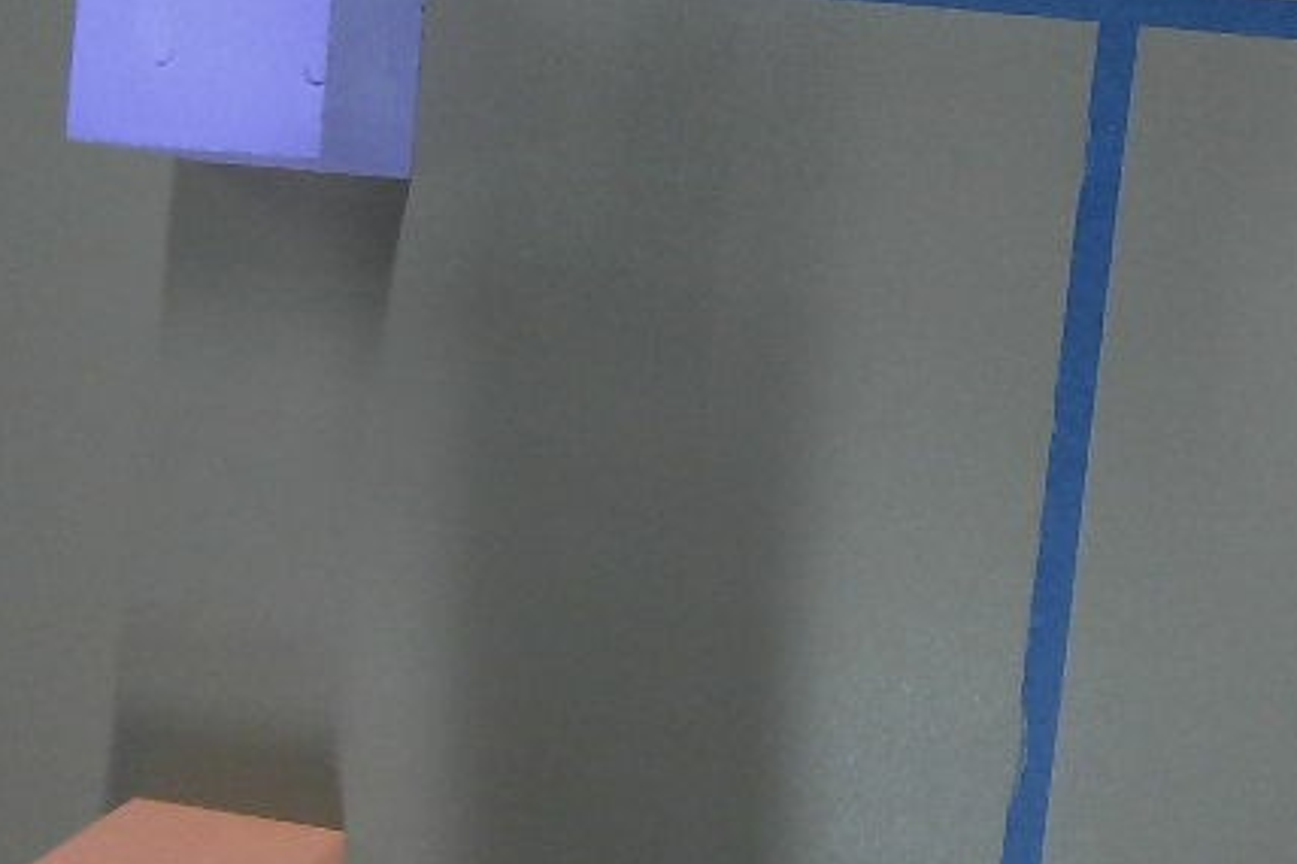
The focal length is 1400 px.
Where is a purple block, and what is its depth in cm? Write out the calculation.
Location: (246, 16)
Edges: (76, 13), (420, 42)
Apparent size = √((420 - 76)² + (42 - 13)²) = 345 px
Real size ≈ 8.2 cm
Distance from the camera = focal length × real size / apparent size = 1400 × 8.2 / 345 = 33.3 cm
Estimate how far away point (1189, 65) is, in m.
0.359
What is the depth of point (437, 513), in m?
0.375
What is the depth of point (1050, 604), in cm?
36.1
